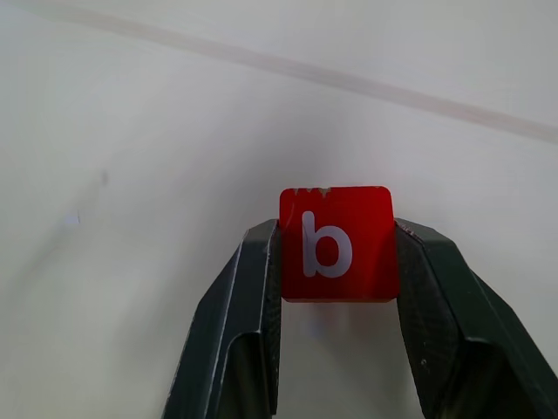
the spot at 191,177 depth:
12.8cm
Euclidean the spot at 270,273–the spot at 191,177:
6.8cm
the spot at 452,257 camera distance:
7.1cm
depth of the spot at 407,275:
8.2cm
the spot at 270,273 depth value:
7.3cm
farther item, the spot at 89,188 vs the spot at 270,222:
the spot at 89,188
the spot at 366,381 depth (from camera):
9.0cm
